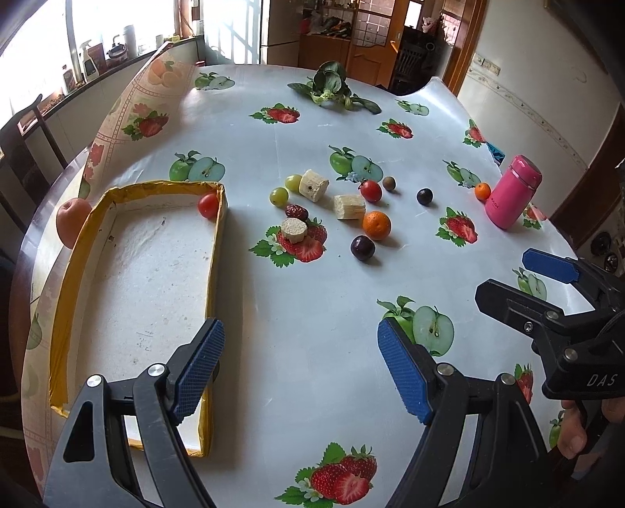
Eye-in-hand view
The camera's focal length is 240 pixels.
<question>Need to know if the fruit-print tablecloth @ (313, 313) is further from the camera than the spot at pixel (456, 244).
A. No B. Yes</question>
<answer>A</answer>
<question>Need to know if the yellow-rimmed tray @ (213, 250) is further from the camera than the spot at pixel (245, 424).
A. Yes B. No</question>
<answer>A</answer>
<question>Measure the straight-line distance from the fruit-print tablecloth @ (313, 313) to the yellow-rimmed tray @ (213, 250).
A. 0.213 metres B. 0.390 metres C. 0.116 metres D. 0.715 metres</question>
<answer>C</answer>
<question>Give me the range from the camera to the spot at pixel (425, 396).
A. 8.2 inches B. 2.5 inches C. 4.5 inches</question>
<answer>B</answer>
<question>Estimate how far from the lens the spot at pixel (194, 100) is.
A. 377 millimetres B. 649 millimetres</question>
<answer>A</answer>
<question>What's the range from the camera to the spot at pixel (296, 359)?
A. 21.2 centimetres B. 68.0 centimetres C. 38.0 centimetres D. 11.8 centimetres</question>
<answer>A</answer>
